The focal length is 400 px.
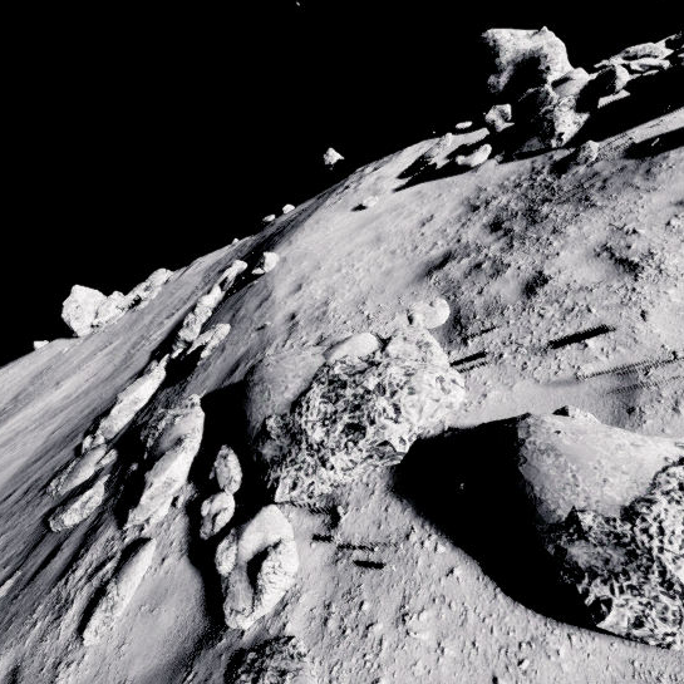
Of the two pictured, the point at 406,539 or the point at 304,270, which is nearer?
the point at 406,539

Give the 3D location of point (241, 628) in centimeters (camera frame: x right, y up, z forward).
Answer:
(-87, -248, 341)

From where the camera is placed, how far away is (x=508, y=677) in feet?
7.78

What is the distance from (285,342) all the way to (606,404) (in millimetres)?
4736

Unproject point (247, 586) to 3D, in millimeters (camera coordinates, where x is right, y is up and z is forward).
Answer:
(-853, -2219, 3577)

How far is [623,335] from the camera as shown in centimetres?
409

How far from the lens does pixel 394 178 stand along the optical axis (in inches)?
520

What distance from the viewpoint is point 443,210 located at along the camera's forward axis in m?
9.28

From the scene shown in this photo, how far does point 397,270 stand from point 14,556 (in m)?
8.71

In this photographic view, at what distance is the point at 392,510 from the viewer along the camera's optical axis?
375 cm

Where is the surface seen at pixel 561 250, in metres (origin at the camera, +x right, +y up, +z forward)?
(3.20, 1.33, 5.88)

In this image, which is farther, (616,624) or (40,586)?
(40,586)

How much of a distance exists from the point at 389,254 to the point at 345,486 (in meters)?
5.42

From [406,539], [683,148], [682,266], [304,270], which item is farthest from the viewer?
[304,270]

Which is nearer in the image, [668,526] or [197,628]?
[668,526]

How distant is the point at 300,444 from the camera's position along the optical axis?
407 centimetres

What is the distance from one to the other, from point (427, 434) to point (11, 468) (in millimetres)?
14386

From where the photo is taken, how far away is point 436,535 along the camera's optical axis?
3.35m

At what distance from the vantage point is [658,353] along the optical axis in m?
3.73

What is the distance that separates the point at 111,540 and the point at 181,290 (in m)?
17.6

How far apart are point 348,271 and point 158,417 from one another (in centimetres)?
452

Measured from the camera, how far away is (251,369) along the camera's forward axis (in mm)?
5504

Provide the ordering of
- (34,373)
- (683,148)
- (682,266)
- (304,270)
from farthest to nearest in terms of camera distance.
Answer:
(34,373) > (304,270) > (683,148) > (682,266)
